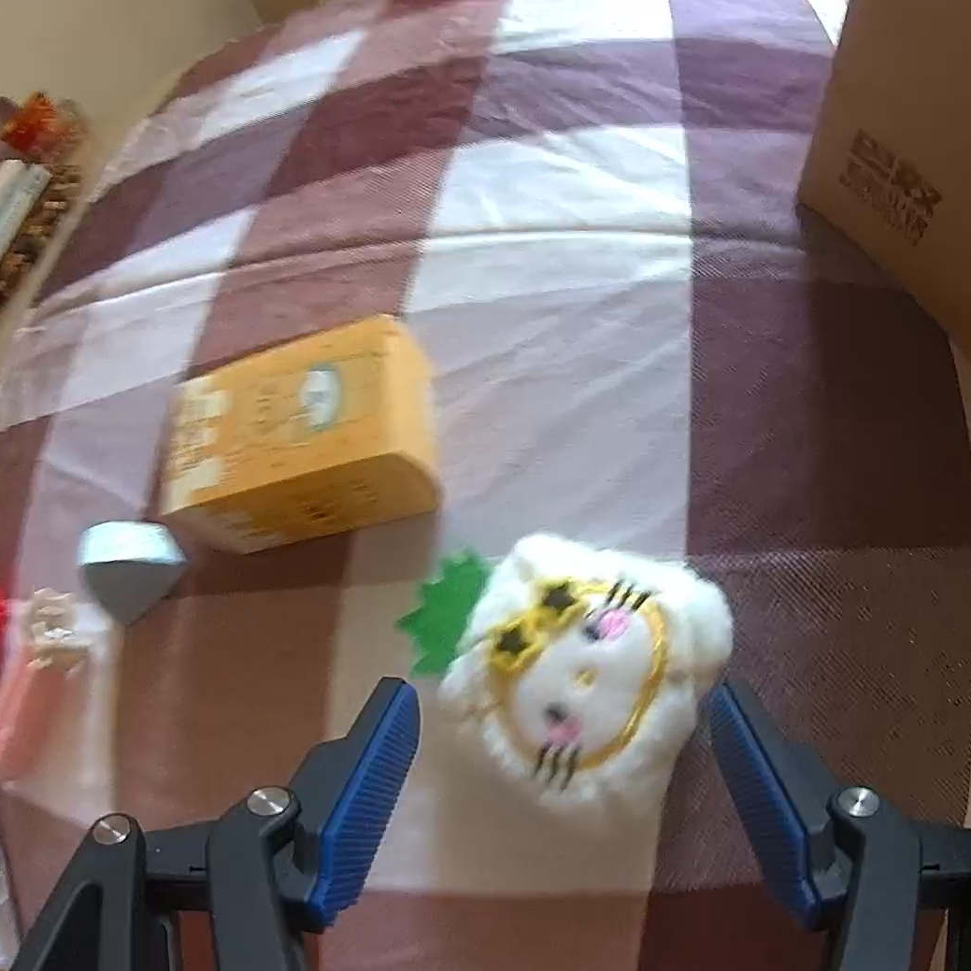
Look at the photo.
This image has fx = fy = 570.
Would you need to add to the cardboard box near [310, 438]'s x-coordinate to reach the centre's x? -> yes
If an object sitting exactly at the photo's centre swapped places with the cardboard box near [310, 438], which way would that object move, right or left? -> left
